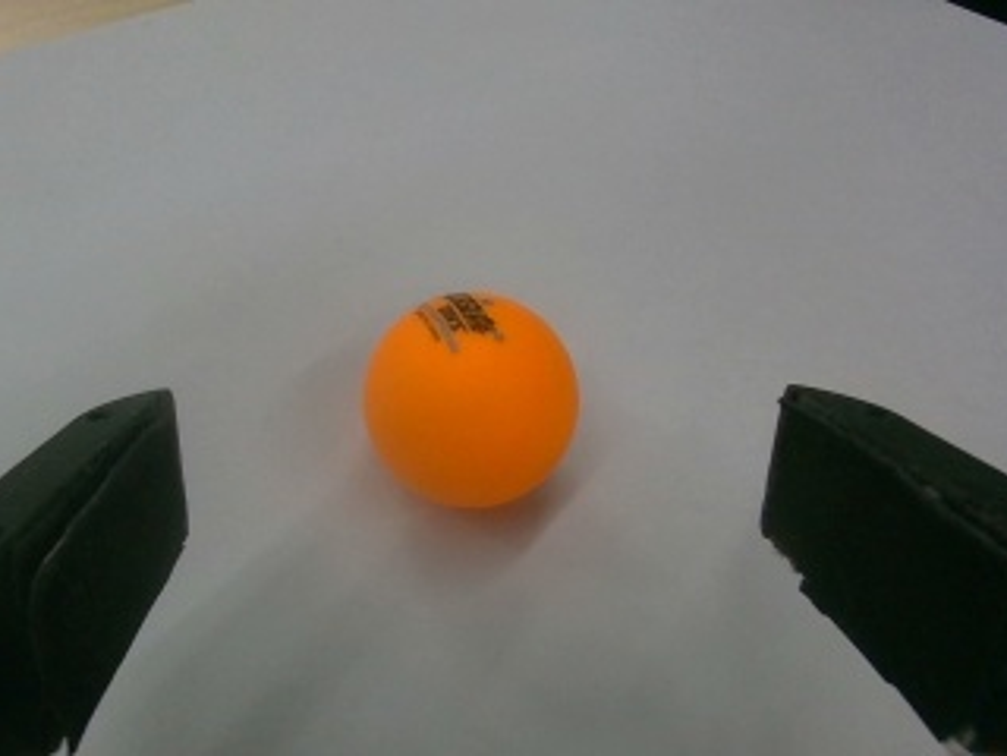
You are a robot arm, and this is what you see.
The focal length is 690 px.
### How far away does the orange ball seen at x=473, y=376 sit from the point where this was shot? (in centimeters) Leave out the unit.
11.3

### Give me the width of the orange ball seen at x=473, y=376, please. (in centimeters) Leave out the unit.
3.8

